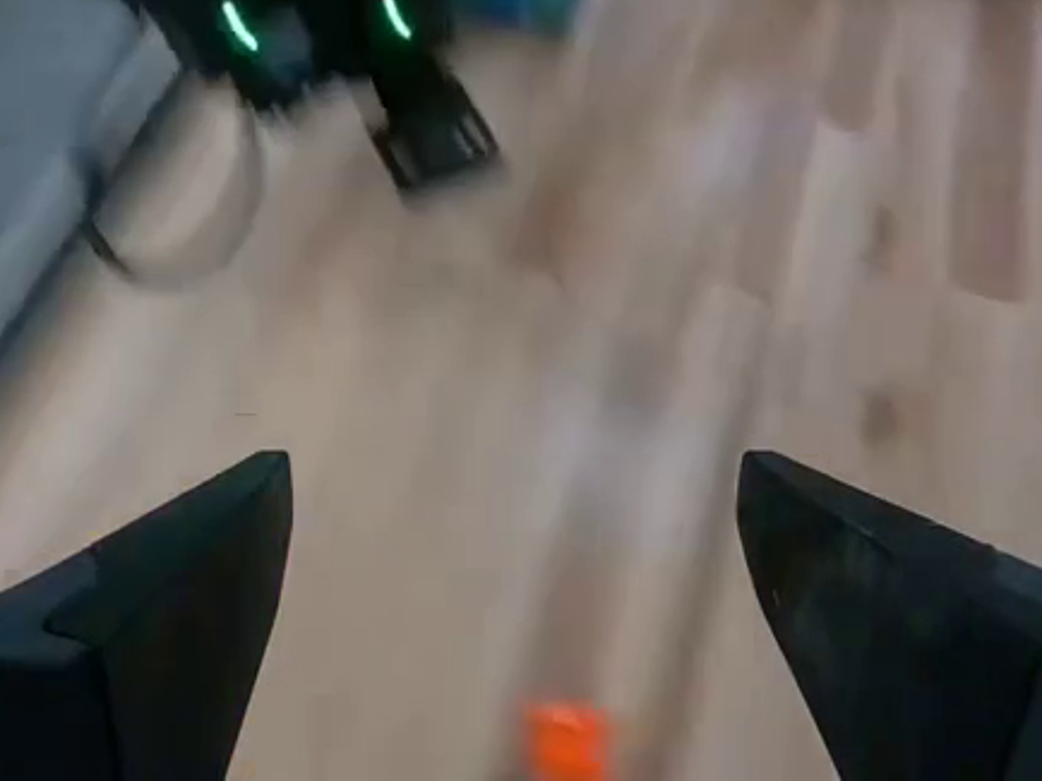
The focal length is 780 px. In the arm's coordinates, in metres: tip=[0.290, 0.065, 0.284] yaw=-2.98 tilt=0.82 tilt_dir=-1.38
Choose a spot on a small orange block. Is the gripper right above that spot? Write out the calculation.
Small orange block: pixel (567, 724)
Where the gripper would land: (497, 676)
Error right in the image ≈ 0.032 m
Error up in the image ≈ -0.021 m
Image right, in the arm's axes = (cos(yaw), sin(yaw)) = (cos(-2.98), sin(-2.98)) = (-0.987, -0.161)
Image up, in the arm's axes = (-sin(yaw), cos(yaw)) = (0.161, -0.987)
Move = error right · image right + error up · image up = 0.032 · (-0.987, -0.161) + (-0.021) · (0.161, -0.987) = (-0.035, 0.016) m
Goal = tip + move = (0.290, 0.065) + (-0.035, 0.016) = (0.255, 0.081) m
Length of the move = √((-0.035)² + 0.016²) = 0.038 m
Lined up (within 0.02 m)? 0.038 ≥ 0.02, so no
